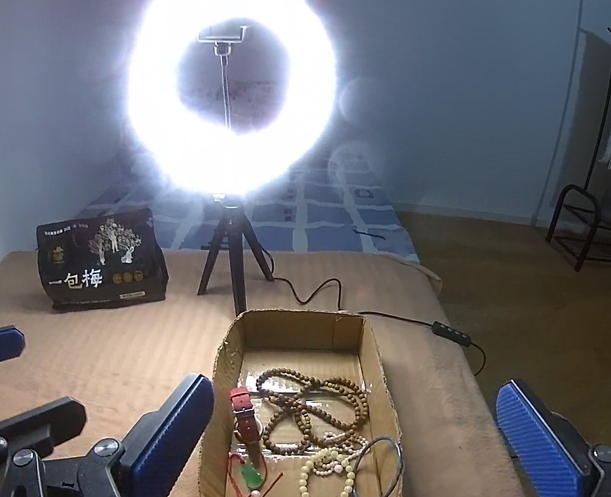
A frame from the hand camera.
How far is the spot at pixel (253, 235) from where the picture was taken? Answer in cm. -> It's about 54.2 centimeters away.
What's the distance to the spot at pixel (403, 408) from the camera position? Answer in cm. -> Maybe 37.1 centimeters.
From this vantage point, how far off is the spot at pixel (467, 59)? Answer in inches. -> It's roughly 56.4 inches from the lens.
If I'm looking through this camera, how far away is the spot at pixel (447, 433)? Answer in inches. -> The spot at pixel (447, 433) sits about 13.1 inches away.
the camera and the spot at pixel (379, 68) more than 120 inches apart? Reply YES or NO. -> NO.
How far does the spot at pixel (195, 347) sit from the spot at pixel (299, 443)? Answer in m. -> roughly 0.210 meters
